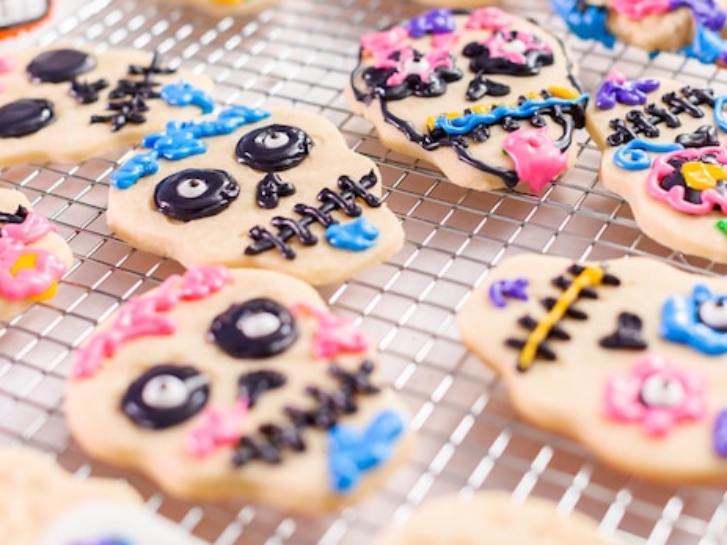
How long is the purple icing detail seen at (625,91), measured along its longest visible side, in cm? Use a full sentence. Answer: Judging from the image, the purple icing detail seen at (625,91) is about 2.0 cm long.
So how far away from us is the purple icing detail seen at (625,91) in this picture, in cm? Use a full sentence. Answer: Seen from the camera, the purple icing detail seen at (625,91) lies at a depth of 50.3 cm.
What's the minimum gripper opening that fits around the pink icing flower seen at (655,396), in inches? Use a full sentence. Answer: The pink icing flower seen at (655,396) has a width of 0.9 in.
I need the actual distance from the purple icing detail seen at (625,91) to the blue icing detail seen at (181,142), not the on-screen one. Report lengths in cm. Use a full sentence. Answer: Measured in 3D, the distance from the purple icing detail seen at (625,91) to the blue icing detail seen at (181,142) is 13.5 cm.
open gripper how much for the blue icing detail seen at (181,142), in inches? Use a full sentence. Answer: To fit around the blue icing detail seen at (181,142), the fingers should spread 0.5 in.
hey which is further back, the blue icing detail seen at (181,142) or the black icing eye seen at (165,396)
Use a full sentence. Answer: Given the blue icing detail seen at (181,142) and the black icing eye seen at (165,396), the farther one from the lens is the blue icing detail.
